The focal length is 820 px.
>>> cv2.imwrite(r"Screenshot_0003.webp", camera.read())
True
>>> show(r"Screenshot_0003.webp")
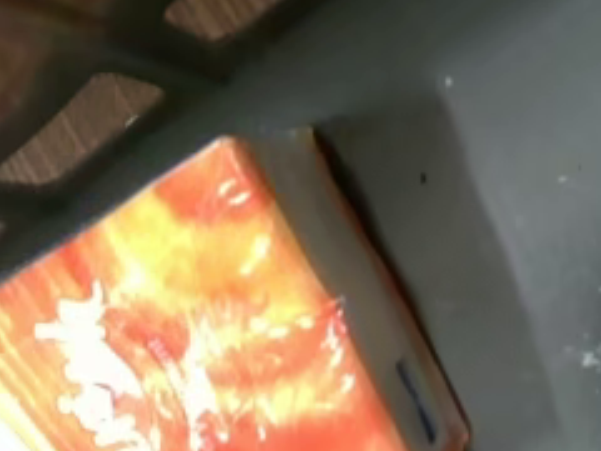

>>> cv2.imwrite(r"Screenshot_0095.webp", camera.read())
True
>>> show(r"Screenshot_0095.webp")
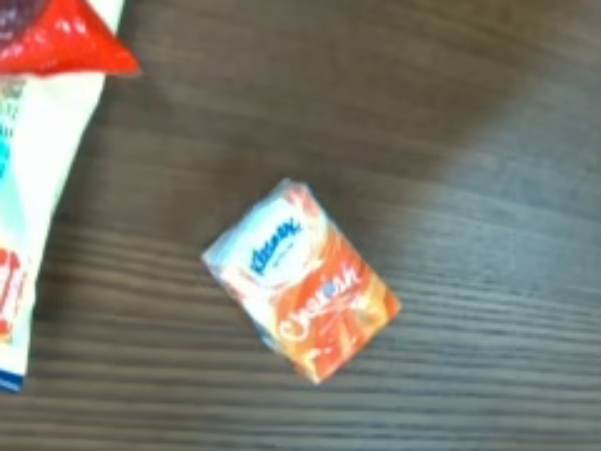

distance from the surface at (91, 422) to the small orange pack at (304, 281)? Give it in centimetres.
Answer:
10.5cm
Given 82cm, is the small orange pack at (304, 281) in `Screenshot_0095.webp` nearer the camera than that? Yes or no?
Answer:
yes
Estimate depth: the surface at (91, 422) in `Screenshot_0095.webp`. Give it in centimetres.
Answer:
33.5cm
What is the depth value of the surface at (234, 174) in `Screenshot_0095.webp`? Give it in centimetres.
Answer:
34.7cm
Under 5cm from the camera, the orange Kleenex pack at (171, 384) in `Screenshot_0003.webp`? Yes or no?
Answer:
no
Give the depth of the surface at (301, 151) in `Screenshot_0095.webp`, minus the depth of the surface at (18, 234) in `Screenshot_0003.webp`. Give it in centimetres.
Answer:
21.9cm
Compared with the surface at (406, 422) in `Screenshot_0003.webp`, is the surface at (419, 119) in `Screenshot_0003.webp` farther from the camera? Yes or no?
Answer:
yes
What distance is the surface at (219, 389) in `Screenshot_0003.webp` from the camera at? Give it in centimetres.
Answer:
9.4cm
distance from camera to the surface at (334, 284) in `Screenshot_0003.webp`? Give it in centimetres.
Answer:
9.1cm
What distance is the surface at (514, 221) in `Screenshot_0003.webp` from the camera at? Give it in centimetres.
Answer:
11.1cm
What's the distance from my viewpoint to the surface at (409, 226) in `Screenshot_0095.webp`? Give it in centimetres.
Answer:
38.3cm
